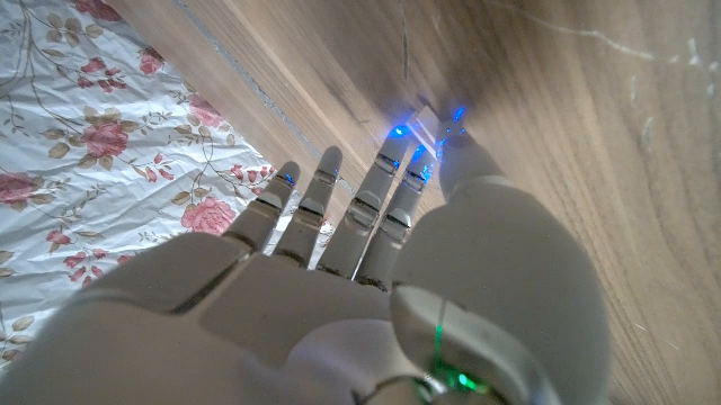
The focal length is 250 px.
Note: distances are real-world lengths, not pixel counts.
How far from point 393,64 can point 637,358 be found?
26.4 centimetres

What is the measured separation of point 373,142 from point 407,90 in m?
0.06

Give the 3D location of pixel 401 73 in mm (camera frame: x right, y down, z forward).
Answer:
(19, -66, 129)

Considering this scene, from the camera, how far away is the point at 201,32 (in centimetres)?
24.4

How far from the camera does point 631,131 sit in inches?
3.37

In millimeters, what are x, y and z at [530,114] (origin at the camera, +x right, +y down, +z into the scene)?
(68, -37, 103)

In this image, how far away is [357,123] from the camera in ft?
0.62

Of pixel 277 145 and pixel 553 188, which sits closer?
pixel 553 188

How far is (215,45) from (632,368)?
17.93 inches

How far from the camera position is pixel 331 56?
15.3 cm

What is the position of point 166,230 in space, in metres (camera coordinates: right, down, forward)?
(-0.334, 0.029, 0.420)

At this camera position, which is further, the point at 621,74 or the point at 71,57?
the point at 71,57

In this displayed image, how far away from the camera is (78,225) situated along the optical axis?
1.219ft

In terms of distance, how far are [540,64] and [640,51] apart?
24 mm

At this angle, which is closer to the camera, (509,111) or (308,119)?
(509,111)

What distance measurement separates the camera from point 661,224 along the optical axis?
0.10m

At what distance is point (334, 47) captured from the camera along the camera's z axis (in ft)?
0.48

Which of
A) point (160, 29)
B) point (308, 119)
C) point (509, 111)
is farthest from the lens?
point (160, 29)

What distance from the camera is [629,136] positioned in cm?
8.7

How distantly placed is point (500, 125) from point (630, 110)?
42 mm

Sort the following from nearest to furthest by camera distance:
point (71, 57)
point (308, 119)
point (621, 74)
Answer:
point (621, 74), point (308, 119), point (71, 57)

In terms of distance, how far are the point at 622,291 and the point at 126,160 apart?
23.55 inches

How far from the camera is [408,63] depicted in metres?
0.12
